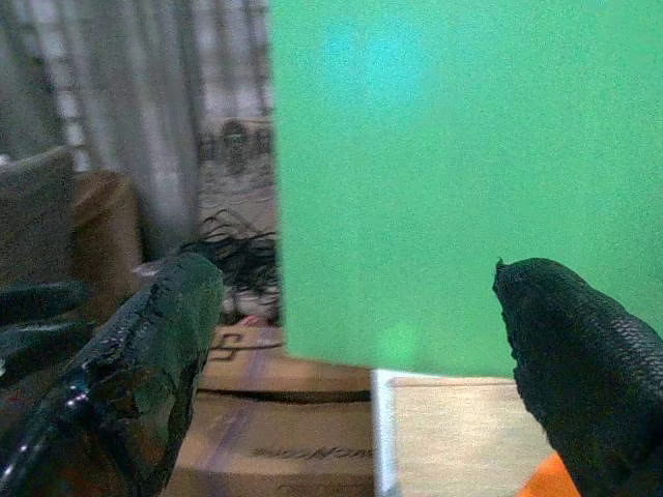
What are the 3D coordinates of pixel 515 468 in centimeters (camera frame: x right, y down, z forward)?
(13.6, 16.4, 30.9)

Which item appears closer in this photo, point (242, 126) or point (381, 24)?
point (381, 24)

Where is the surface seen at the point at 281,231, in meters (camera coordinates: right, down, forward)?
(-0.048, -0.014, 0.407)

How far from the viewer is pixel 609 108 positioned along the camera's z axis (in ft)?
1.048

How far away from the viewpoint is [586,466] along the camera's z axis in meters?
0.070

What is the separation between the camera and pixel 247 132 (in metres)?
1.253

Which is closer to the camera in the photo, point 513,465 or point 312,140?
point 513,465

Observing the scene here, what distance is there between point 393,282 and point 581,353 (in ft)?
1.051

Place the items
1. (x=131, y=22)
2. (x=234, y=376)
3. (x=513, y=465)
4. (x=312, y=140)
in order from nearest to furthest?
(x=513, y=465), (x=312, y=140), (x=234, y=376), (x=131, y=22)

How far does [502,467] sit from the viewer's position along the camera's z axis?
310mm

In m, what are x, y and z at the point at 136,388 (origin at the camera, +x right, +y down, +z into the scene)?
(-0.029, 0.021, 0.063)

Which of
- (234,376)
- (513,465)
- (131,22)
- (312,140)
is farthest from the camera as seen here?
(131,22)

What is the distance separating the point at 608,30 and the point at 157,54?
1165 millimetres

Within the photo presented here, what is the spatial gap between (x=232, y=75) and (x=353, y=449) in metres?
1.048

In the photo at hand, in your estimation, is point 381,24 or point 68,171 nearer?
point 381,24

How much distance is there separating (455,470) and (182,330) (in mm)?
301

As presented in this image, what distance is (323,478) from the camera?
1.675ft

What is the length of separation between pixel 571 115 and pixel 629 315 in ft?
1.024

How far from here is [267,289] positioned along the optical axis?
3.418ft

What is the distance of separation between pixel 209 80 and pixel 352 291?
1028 mm

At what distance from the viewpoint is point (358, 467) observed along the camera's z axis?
1.683ft

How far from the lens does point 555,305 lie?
0.253ft

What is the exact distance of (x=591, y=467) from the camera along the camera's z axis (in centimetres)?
6.9
